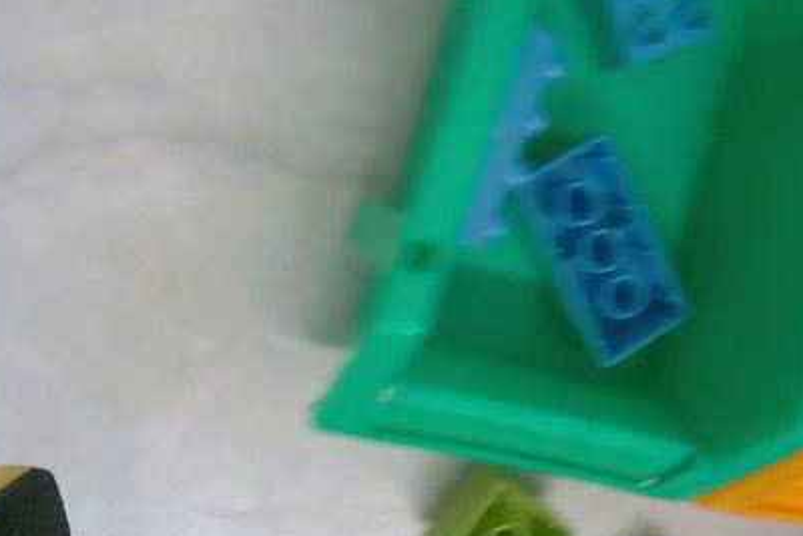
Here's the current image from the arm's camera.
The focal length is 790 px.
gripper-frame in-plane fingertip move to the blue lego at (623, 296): right 5.5 cm and down 5.8 cm
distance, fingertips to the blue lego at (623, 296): 16.0 cm
